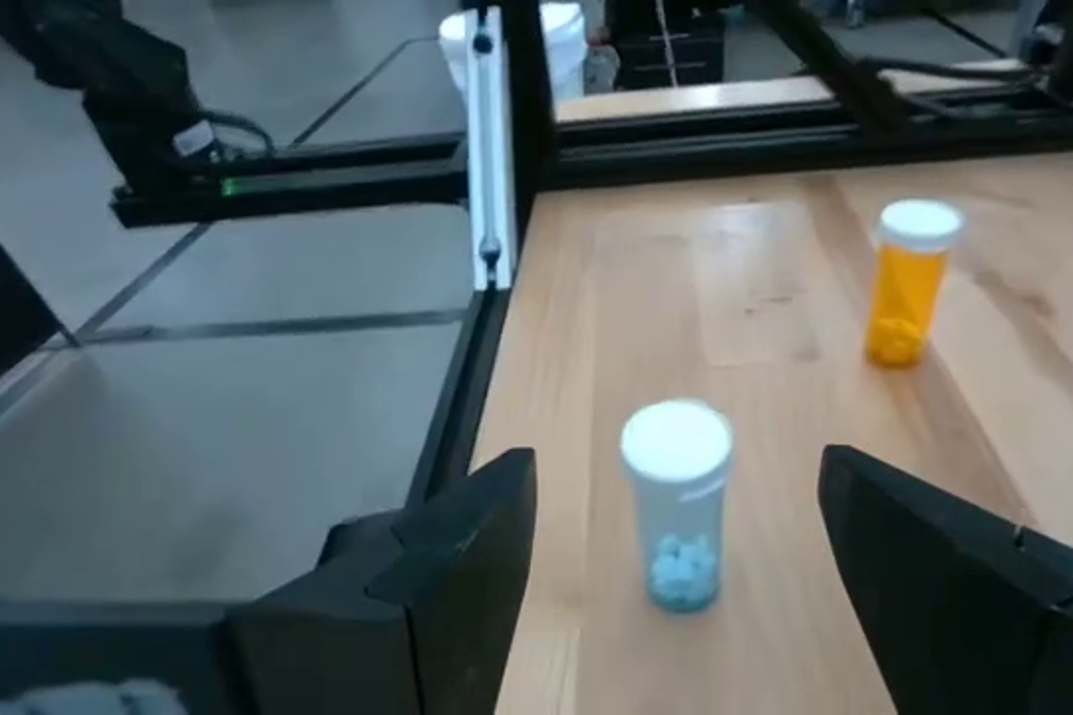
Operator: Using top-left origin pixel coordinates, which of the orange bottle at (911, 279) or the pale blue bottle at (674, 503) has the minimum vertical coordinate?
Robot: the orange bottle
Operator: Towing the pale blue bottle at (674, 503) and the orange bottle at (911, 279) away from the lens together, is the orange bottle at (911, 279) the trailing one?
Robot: no
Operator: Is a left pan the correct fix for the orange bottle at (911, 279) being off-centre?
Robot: no
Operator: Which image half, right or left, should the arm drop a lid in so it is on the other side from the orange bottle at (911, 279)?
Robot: left
